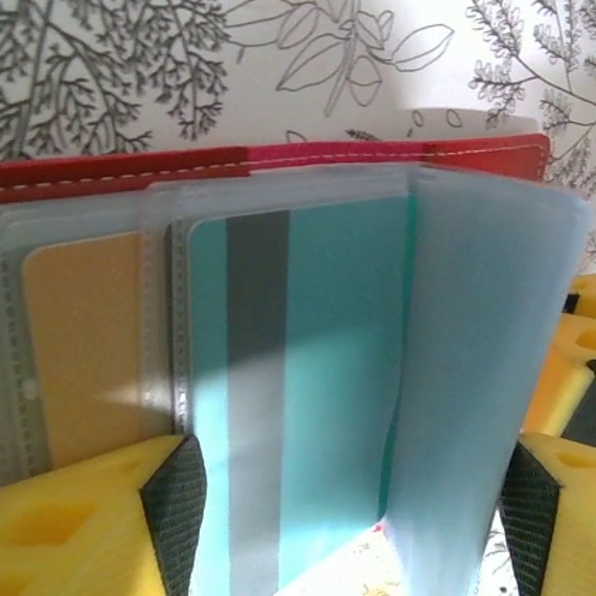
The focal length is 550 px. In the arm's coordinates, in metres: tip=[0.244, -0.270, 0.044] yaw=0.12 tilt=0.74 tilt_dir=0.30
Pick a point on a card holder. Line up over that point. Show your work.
Card holder: at (53, 179)
Going straight down, the gripper lands at: (291, 416)
Error right in the picture ≈ -0.031 m
Error up in the picture ≈ 0.048 m
Picture right, in the arm's axes = (cos(yaw), sin(yaw)) = (cos(0.12), sin(0.12)) = (0.993, 0.120)
Picture up, in the arm's axes = (-sin(yaw), cos(yaw)) = (-0.120, 0.993)
Move = error right × picture right + error up × picture up = -0.031 × (0.993, 0.120) + 0.048 × (-0.120, 0.993) = (-0.037, 0.044) m
Goal = tip + move = (0.244, -0.270) + (-0.037, 0.044) = (0.207, -0.226) m
Distance to move = √((-0.037)² + 0.044²) = 0.057 m
Lined up before moving (within 0.02 m)? 0.057 ≥ 0.02, so no
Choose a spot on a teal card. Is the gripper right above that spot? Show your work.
Teal card: at (322, 341)
Going straight down, the gripper lands at: (291, 416)
Error right in the picture ≈ 0.007 m
Error up in the picture ≈ 0.013 m
Picture right, in the arm's axes = (cos(yaw), sin(yaw)) = (cos(0.12), sin(0.12)) = (0.993, 0.120)
Picture up, in the arm's axes = (-sin(yaw), cos(yaw)) = (-0.120, 0.993)
Move = error right × picture right + error up × picture up = 0.007 × (0.993, 0.120) + 0.013 × (-0.120, 0.993) = (0.005, 0.014) m
Goal = tip + move = (0.244, -0.270) + (0.005, 0.014) = (0.249, -0.256) m
Distance to move = √(0.005² + 0.014²) = 0.015 m
Lined up (within 0.02 m)? 0.015 < 0.02, so yes
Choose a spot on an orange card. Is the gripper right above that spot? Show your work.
Orange card: at (81, 341)
Going straight down, the gripper lands at: (291, 416)
Error right in the picture ≈ -0.033 m
Error up in the picture ≈ 0.026 m
Picture right, in the arm's axes = (cos(yaw), sin(yaw)) = (cos(0.12), sin(0.12)) = (0.993, 0.120)
Picture up, in the arm's axes = (-sin(yaw), cos(yaw)) = (-0.120, 0.993)
Move = error right × picture right + error up × picture up = -0.033 × (0.993, 0.120) + 0.026 × (-0.120, 0.993) = (-0.036, 0.022) m
Goal = tip + move = (0.244, -0.270) + (-0.036, 0.022) = (0.208, -0.248) m
Distance to move = √((-0.036)² + 0.022²) = 0.042 m
Lined up (within 0.02 m)? 0.042 ≥ 0.02, so no
